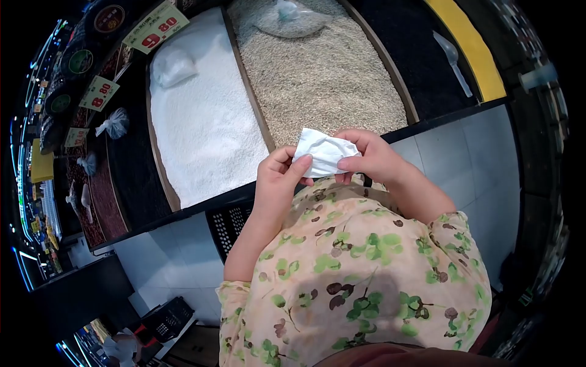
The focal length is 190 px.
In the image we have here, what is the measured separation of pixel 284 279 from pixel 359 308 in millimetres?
106

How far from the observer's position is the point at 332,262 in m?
0.22

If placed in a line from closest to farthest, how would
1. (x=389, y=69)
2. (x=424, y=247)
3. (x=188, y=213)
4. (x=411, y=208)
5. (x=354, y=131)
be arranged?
(x=424, y=247) < (x=354, y=131) < (x=411, y=208) < (x=389, y=69) < (x=188, y=213)

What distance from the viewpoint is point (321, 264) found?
226 mm

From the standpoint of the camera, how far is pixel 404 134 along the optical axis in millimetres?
442

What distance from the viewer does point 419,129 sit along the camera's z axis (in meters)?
0.43

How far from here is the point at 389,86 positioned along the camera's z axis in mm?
449

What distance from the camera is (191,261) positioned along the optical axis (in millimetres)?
1593

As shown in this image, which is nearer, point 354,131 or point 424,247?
point 424,247

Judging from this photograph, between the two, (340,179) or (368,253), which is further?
(340,179)

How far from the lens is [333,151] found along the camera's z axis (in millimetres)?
244

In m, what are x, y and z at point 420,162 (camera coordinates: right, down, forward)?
(1.008, -0.142, 1.212)

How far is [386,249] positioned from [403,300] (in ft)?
0.23

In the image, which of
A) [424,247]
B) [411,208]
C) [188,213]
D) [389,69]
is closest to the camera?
[424,247]

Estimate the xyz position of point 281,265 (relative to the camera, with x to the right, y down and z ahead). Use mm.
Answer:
(-15, 118, 241)

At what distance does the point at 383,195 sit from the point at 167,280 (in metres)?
2.49

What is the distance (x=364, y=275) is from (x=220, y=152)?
47.3cm

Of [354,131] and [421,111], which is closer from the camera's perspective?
[354,131]

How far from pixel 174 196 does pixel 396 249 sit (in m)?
0.65

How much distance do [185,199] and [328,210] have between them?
0.49 meters

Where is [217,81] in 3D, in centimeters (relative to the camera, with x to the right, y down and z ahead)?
(-22.1, -29.0, 46.4)

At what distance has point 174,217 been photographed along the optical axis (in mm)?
555

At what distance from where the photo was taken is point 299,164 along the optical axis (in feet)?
0.80
